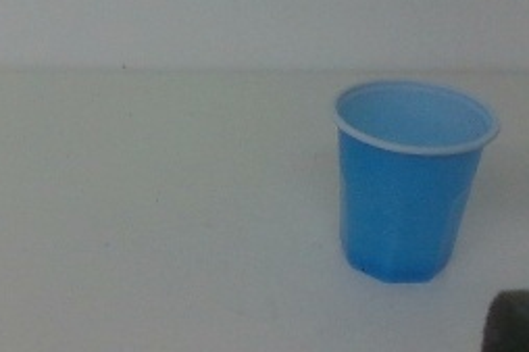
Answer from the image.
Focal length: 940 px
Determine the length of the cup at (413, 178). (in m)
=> 0.094 meters
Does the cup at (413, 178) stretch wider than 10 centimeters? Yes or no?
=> no
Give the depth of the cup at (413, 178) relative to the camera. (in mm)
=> 395 millimeters
